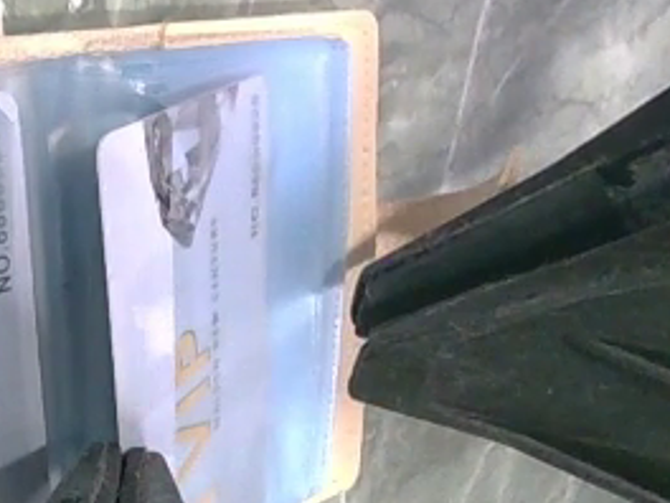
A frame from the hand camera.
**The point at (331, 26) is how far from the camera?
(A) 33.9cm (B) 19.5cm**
B

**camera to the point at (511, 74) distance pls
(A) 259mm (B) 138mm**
A

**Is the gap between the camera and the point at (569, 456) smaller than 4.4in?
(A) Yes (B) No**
B

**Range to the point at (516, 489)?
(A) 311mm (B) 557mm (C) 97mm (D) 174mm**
A

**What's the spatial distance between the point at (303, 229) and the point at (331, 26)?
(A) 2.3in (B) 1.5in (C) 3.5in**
B

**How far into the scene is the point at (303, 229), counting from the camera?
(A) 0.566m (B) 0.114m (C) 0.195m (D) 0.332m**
C

